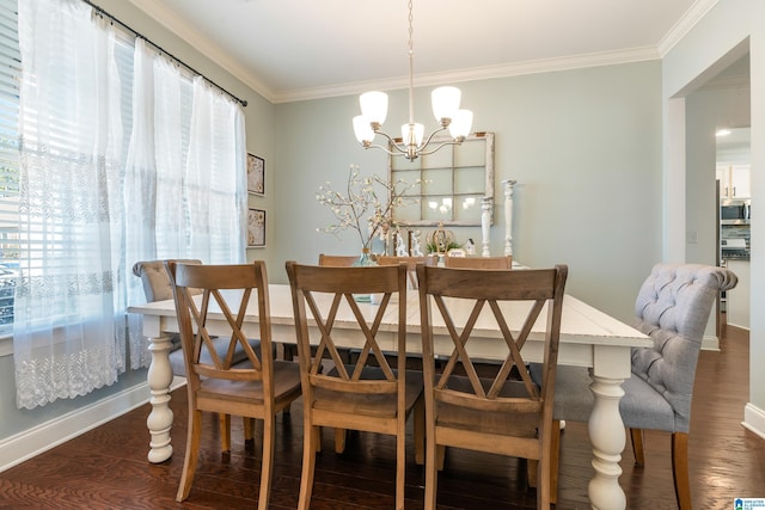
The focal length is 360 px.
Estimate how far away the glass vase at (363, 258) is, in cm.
183.3
